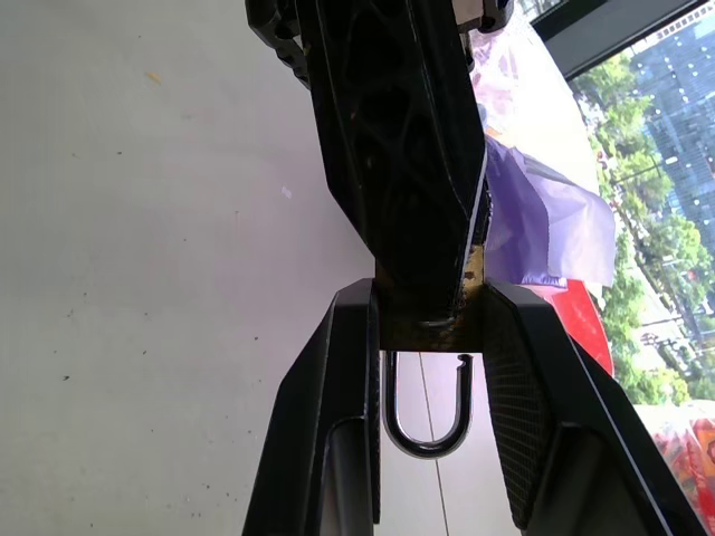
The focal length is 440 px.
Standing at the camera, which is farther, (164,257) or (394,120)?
(164,257)

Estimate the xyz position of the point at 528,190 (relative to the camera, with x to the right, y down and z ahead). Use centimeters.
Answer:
(11.2, -4.9, 27.7)

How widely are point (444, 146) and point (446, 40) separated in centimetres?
1.8

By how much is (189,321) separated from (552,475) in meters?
0.154

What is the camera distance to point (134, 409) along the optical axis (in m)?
0.157

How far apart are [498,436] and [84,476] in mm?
133

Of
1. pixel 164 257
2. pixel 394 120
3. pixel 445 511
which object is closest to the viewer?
pixel 394 120

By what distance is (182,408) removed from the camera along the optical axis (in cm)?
17.0

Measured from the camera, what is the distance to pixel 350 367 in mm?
67

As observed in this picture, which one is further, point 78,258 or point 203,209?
point 203,209

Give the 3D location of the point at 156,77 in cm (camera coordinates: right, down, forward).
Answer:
(-9.1, -8.9, 20.3)

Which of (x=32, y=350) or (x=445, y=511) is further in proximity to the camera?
(x=445, y=511)

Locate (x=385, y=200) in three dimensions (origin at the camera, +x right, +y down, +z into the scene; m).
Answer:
(0.006, -0.012, 0.080)

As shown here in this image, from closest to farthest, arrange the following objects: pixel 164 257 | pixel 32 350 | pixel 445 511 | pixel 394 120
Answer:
pixel 394 120 < pixel 32 350 < pixel 164 257 < pixel 445 511

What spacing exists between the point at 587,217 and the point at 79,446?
0.290 metres

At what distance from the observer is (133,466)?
151mm

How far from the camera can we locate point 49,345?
14.3cm

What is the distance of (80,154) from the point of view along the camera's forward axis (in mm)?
167

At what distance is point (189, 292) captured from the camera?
18.5 cm

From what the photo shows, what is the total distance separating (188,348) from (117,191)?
69 millimetres

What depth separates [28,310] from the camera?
0.463ft

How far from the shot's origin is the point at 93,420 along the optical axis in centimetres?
14.6
